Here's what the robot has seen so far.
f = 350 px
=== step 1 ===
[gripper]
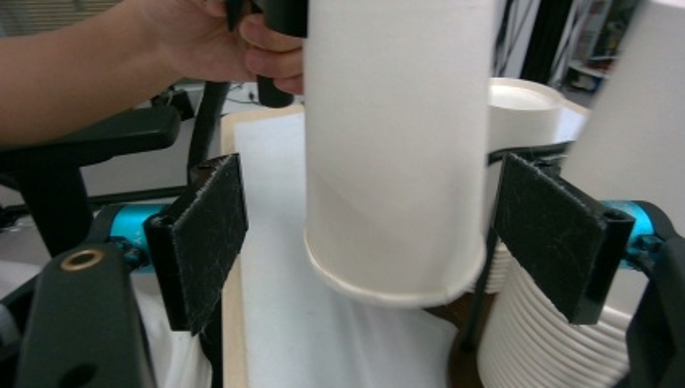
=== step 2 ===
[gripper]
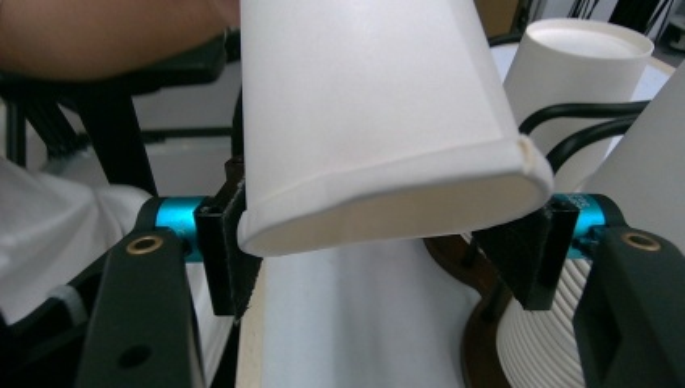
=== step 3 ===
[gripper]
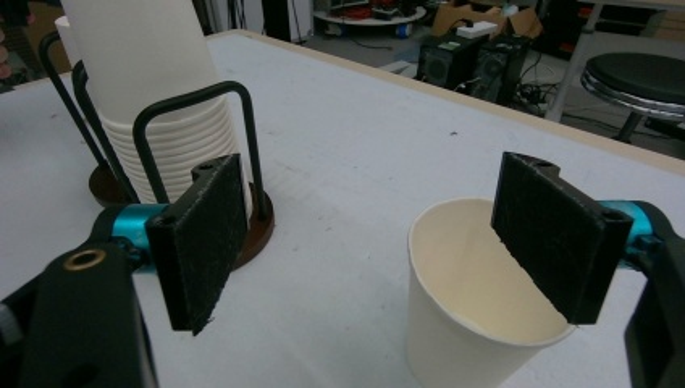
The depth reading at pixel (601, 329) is 222 millimetres.
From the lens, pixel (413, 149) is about 375 millimetres away.
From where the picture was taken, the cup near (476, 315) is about 221 millimetres away.
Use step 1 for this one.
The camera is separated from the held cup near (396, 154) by 92 millimetres.
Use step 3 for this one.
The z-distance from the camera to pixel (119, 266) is 64 millimetres.
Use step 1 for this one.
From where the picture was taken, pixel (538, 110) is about 182 millimetres away.
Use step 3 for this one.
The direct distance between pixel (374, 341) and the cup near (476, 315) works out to 66 millimetres.
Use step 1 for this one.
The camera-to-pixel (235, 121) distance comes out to 525 millimetres.
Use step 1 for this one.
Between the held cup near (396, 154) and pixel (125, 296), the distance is 67 millimetres.
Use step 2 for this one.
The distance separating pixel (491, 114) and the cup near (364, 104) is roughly 26 millimetres.
